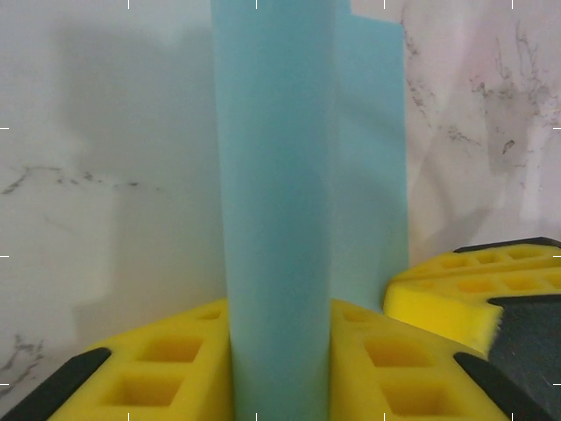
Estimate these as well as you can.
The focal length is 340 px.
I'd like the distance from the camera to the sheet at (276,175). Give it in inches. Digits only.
2.3

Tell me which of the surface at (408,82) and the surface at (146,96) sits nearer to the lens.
surface at (146,96)

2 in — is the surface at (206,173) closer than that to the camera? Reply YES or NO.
NO

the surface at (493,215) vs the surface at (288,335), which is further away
surface at (493,215)

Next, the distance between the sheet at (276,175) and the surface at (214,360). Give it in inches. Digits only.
1.4

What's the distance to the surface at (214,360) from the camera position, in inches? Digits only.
2.4

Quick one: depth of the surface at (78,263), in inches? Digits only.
2.8

